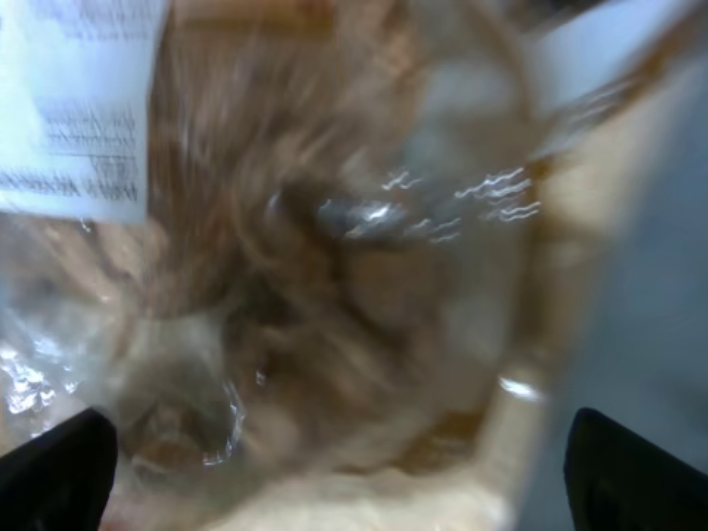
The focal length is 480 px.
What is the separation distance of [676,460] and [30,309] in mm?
140

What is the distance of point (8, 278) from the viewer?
0.116 meters

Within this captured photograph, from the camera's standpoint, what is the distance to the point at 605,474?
0.084 meters

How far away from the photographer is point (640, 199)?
4.58 inches

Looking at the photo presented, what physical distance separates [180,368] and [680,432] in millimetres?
129

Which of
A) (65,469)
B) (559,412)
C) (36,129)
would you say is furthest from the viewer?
(559,412)

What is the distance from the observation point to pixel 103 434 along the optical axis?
0.092m

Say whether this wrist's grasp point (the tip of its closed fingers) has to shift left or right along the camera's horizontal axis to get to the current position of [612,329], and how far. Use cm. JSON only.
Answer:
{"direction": "right", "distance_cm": 7.0}

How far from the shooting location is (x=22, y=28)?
4.11 inches

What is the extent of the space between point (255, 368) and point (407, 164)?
6.3 cm

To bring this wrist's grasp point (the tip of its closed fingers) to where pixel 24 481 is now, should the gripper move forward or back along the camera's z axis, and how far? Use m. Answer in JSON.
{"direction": "back", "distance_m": 0.027}

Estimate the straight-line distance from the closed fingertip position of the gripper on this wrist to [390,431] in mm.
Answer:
34

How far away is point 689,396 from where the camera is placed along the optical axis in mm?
123

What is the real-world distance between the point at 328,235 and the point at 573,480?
74 millimetres

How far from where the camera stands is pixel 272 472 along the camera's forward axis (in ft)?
0.411

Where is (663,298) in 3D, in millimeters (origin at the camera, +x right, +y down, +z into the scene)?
(75, 8, 119)

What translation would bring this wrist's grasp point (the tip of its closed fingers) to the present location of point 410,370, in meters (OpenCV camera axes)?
(0.019, -0.007, 0.028)

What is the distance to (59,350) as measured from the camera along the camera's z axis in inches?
4.72

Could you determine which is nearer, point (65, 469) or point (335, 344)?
point (65, 469)

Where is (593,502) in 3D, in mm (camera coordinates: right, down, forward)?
(43, 43, 88)

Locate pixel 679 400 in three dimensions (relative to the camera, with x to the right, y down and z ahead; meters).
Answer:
(0.082, 0.034, 0.124)

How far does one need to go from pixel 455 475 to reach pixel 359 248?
0.068 m

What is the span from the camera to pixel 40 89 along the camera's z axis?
107 millimetres

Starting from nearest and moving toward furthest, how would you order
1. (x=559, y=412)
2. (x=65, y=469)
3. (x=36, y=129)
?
(x=65, y=469)
(x=36, y=129)
(x=559, y=412)

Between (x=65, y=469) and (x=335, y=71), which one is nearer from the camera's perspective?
(x=65, y=469)
